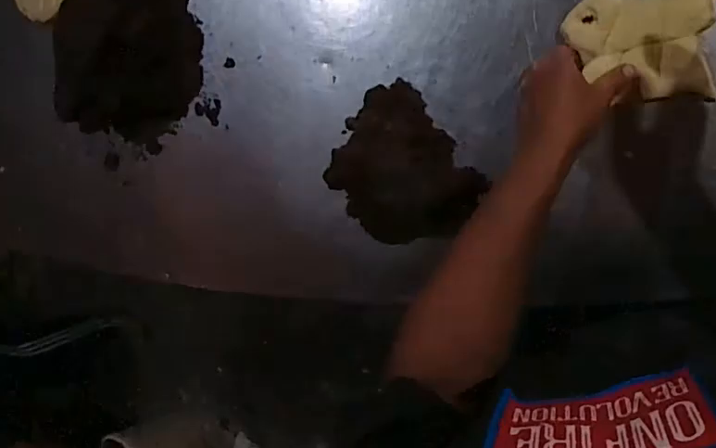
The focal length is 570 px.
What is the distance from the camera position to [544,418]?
333mm

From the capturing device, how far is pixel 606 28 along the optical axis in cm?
46.9

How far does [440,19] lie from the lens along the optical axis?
562mm

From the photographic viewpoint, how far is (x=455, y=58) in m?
0.56

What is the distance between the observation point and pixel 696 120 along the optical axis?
0.47 meters

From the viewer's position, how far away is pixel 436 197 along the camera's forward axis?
1.987 feet

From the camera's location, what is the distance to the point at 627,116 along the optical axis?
48.3 centimetres
